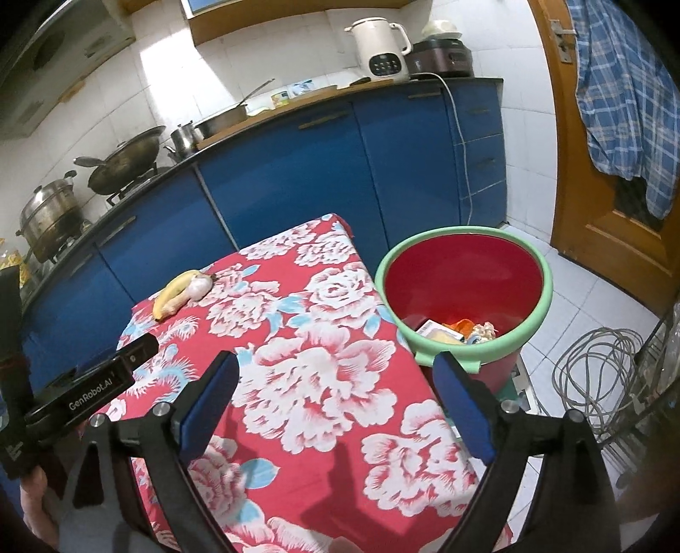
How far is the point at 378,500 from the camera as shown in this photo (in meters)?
0.14

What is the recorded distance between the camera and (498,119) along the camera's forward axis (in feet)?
2.79

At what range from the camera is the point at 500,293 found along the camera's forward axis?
0.41 metres

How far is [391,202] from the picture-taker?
0.84 meters

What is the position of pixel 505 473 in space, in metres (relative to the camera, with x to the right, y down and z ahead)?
(0.044, 0.050, 0.044)

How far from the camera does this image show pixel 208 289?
0.44m

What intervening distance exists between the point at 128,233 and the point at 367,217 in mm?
740

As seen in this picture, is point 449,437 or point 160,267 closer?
point 449,437

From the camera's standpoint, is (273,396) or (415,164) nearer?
(273,396)

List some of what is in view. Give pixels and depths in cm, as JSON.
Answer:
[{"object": "small carton", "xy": [438, 332], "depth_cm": 44.9}, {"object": "bin", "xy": [463, 238], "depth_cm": 40.2}]

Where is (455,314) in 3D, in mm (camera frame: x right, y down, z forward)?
(243, 66, 500)

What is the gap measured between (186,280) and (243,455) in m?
0.40

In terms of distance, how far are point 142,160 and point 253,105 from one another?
0.54 m

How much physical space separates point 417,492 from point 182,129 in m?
1.17

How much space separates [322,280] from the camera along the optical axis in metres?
0.37

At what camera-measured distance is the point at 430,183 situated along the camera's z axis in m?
0.87

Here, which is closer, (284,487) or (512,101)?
(284,487)

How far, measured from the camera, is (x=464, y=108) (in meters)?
0.76
